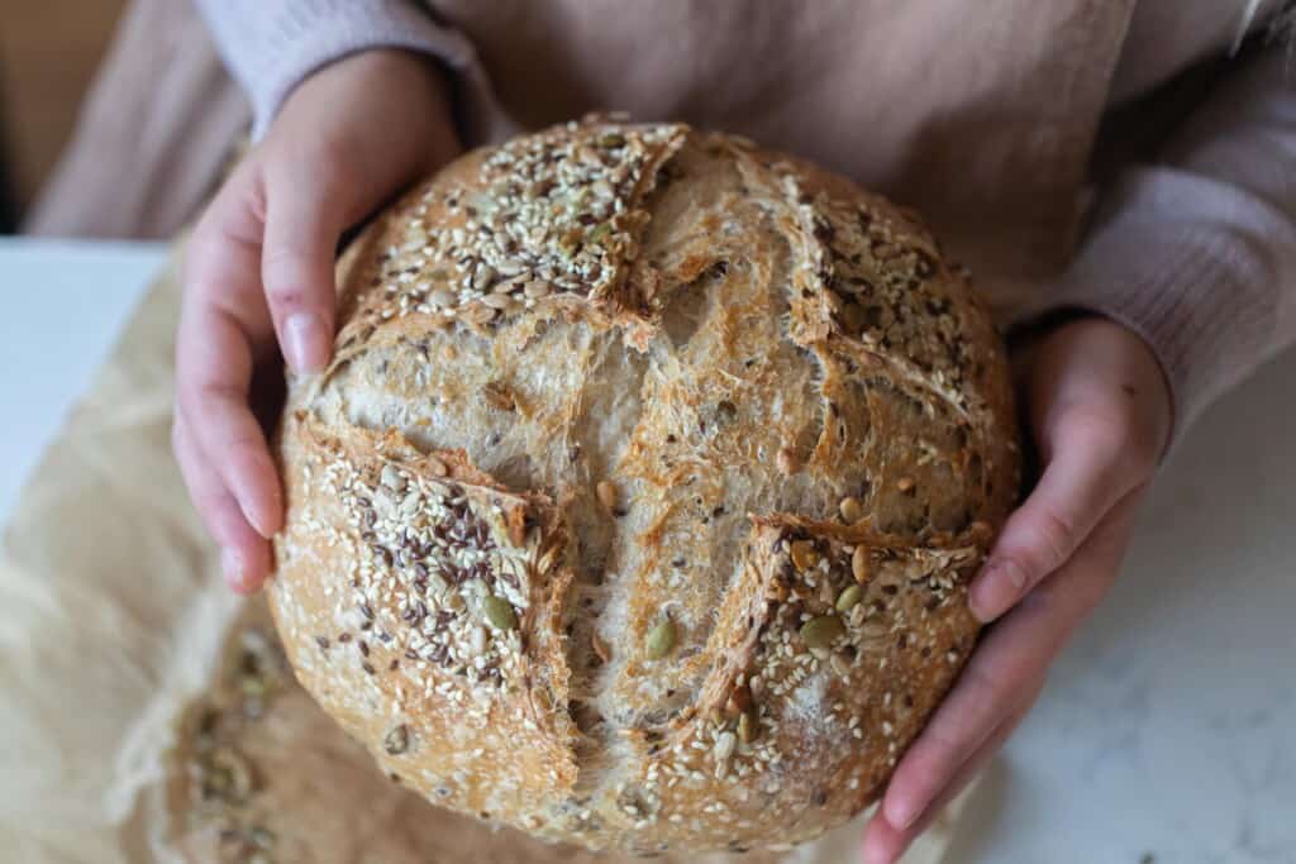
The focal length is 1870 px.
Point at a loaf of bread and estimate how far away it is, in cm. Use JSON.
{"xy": [643, 491], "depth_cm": 51.6}
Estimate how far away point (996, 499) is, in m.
0.543
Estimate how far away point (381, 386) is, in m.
0.528
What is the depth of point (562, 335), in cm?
52.1
